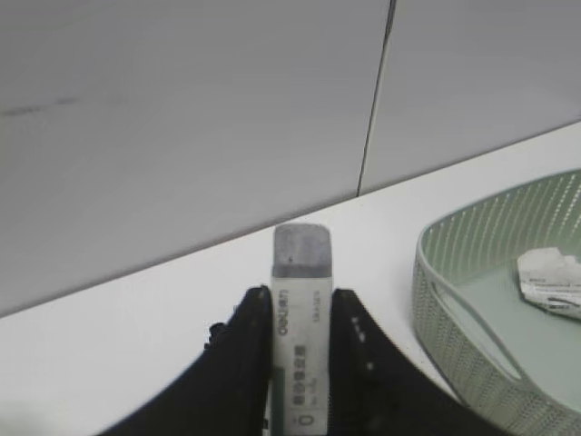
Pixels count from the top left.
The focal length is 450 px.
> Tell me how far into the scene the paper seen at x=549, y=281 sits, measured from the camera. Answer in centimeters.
approximately 33.8 centimeters
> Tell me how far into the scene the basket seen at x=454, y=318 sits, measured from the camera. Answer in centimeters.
approximately 26.4 centimeters
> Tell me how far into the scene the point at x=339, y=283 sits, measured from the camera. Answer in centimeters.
approximately 36.8 centimeters
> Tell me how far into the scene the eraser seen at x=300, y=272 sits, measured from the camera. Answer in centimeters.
approximately 10.5 centimeters
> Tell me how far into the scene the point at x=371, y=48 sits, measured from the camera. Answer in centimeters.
approximately 37.0 centimeters
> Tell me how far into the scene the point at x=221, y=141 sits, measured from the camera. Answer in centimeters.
approximately 35.0 centimeters
